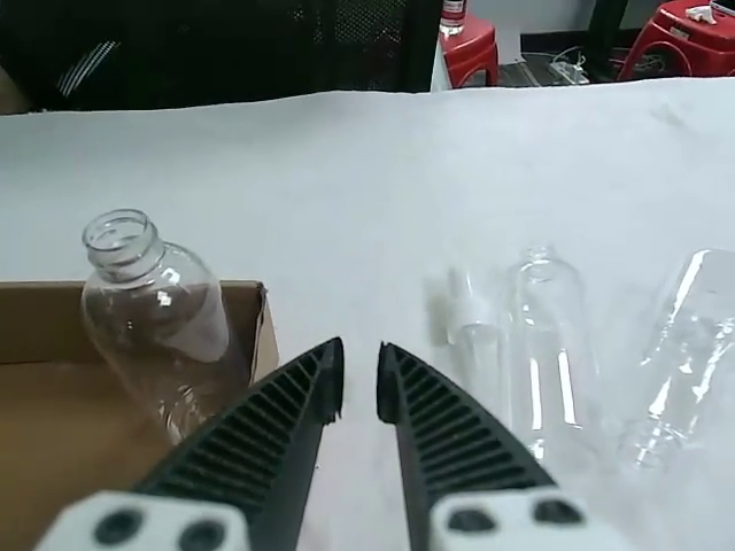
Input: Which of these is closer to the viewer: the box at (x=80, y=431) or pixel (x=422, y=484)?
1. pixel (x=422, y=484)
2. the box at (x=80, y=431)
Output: 1. pixel (x=422, y=484)
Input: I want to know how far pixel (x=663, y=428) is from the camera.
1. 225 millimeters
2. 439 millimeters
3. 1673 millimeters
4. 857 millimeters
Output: 1. 225 millimeters
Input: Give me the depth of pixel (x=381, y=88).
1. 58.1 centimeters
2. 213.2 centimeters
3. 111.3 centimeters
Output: 1. 58.1 centimeters
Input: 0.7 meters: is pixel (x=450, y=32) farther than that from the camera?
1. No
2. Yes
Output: 2. Yes
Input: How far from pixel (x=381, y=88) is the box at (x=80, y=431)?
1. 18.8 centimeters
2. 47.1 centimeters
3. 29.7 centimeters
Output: 2. 47.1 centimeters
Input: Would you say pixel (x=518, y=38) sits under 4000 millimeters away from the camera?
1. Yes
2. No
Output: 1. Yes
